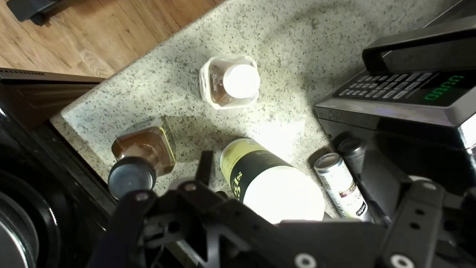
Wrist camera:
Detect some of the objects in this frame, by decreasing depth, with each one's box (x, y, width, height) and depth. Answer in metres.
silver can: [314, 153, 58, 68], 0.488 m
silver can: [337, 137, 29, 38], 0.486 m
black stove: [0, 68, 115, 200], 0.382 m
white cylindrical container: [220, 138, 105, 86], 0.289 m
microwave: [314, 13, 162, 204], 0.282 m
clear bottle white cap: [223, 64, 37, 35], 0.247 m
brown bottle black cap: [108, 157, 48, 42], 0.239 m

